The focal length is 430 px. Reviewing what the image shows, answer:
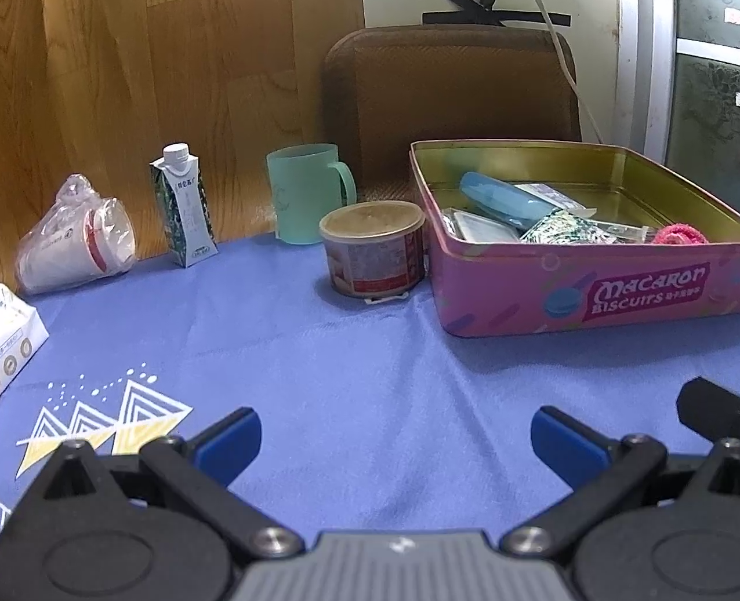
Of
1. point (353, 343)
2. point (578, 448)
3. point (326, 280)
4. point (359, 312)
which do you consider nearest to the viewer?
point (578, 448)

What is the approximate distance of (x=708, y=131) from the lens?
421mm

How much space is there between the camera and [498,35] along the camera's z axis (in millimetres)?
471

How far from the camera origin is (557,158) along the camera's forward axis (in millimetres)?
507

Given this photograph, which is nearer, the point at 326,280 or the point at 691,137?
the point at 326,280

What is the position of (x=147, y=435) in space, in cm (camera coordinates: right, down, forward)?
(-13.9, 8.2, 23.0)

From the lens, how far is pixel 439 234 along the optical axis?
276 mm

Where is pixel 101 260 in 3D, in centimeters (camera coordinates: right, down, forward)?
(-30.3, -4.6, 41.4)

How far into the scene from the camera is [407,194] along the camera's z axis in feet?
1.725

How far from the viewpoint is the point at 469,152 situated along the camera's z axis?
504 millimetres

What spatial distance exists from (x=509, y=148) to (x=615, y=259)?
31.0cm

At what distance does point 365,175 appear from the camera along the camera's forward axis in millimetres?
523

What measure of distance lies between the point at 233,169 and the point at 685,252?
50.1 cm

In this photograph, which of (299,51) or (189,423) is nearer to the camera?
(189,423)

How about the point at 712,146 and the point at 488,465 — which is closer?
the point at 488,465

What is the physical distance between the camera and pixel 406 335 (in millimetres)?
291

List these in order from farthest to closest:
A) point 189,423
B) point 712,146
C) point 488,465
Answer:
point 712,146, point 189,423, point 488,465

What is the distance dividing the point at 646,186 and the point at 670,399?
35.8 cm

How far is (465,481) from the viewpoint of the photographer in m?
0.190

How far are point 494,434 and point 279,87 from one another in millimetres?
464

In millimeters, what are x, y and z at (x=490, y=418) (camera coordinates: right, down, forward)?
(65, 64, 221)

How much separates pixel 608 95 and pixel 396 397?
0.637m

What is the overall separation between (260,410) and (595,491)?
0.693 feet
